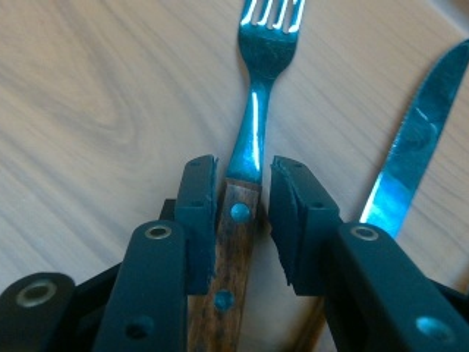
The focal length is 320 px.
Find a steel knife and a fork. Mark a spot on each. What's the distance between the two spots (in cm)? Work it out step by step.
Steel knife: pixel (414, 147), depth ≈ 11.9 cm
Fork: pixel (264, 81), depth ≈ 12.0 cm
Offset across the image ≈ 6.1 cm
Depth offset = 12.0 − 11.9 = 0.1 cm
Distance = √(offset across the image² + depth offset²) = √(6.1² + 0.1²) = 6.1 cm
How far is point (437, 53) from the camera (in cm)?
13.2
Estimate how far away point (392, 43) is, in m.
0.131
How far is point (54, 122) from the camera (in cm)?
11.1
